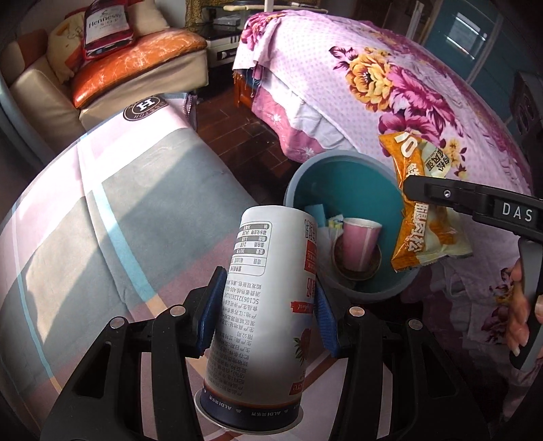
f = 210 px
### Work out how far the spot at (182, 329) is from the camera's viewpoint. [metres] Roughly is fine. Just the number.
0.07

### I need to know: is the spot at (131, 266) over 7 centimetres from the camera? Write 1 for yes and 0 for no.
1

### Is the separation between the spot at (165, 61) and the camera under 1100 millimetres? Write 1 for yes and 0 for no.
1

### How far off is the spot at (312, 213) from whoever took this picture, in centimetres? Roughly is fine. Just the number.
40

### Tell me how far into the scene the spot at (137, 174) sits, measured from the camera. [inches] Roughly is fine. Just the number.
8

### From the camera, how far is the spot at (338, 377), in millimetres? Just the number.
136

